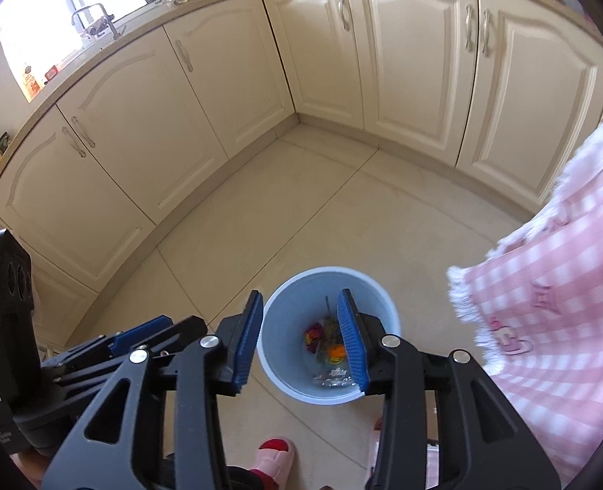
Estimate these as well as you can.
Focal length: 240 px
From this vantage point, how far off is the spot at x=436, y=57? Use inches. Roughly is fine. Roughly 18 in from the viewpoint.
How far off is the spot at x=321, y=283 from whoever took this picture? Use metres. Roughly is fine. 0.48 m or so.
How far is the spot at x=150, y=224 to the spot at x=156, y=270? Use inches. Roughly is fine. It's about 8 in.
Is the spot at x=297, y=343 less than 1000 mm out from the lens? yes
